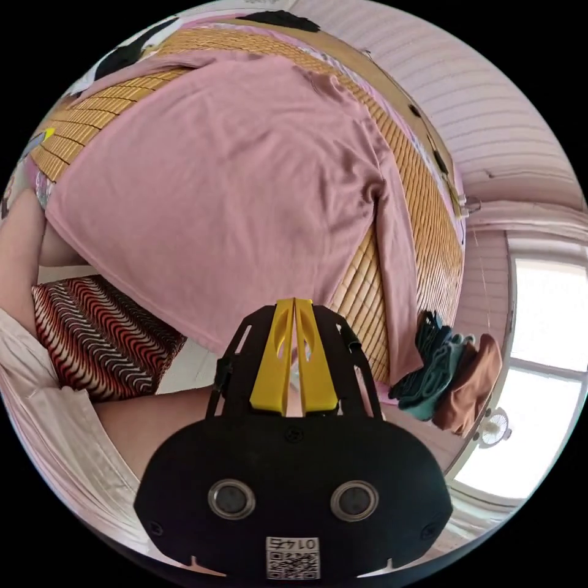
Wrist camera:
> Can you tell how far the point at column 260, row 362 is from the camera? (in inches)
around 2.9 in
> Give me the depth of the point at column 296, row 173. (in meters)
around 0.230 m
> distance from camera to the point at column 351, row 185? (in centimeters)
around 26.8 cm
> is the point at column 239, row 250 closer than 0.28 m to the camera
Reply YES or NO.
YES
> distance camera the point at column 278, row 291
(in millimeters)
around 241 mm
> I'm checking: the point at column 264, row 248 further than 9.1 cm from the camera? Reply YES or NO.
YES
